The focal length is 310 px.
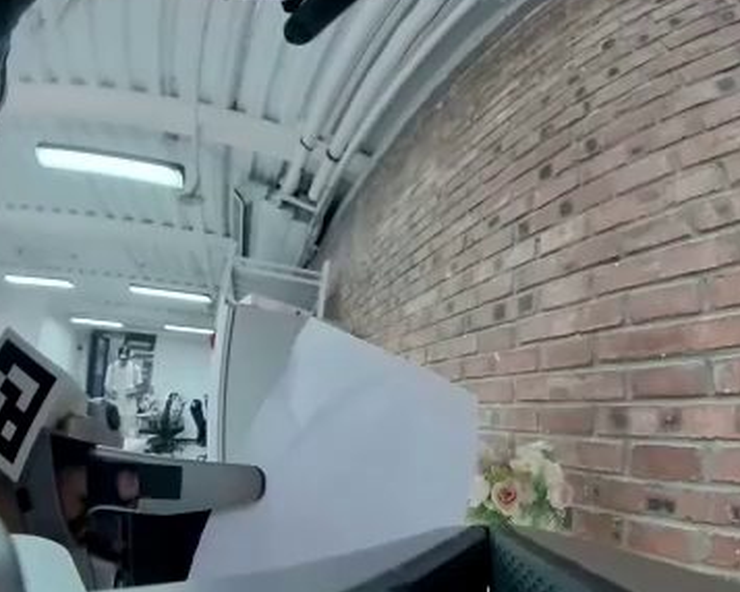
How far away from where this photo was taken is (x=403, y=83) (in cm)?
145.5

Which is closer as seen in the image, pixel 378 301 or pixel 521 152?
pixel 521 152

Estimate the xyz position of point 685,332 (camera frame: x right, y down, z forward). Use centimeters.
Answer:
(42.4, 2.8, 28.8)

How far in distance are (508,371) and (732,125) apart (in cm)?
63.0

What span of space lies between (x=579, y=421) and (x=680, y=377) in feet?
0.623

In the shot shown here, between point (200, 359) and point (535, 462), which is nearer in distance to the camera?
point (535, 462)

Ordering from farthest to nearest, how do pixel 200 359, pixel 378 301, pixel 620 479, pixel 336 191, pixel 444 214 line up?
1. pixel 200 359
2. pixel 336 191
3. pixel 378 301
4. pixel 444 214
5. pixel 620 479

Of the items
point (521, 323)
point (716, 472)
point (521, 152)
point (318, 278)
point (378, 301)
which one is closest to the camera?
point (716, 472)

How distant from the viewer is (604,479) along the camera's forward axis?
0.335 metres

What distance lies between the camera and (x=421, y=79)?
1.563 meters

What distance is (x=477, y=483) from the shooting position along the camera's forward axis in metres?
0.343

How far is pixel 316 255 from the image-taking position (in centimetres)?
337.6

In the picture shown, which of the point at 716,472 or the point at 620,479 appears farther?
the point at 620,479

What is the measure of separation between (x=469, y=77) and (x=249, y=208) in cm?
219.8

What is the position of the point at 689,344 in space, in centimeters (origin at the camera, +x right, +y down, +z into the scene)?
(42.4, 4.5, 27.8)

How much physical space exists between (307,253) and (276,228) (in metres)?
0.406

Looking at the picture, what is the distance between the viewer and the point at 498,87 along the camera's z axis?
3.118 feet

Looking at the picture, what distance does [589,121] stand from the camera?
1.820ft

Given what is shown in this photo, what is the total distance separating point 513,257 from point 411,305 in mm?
492

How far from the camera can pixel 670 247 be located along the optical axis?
0.339 meters

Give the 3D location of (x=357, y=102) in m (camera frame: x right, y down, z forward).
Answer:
(-0.115, -0.999, 1.628)

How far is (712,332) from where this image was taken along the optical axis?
25.2 cm

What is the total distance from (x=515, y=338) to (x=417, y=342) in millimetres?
443
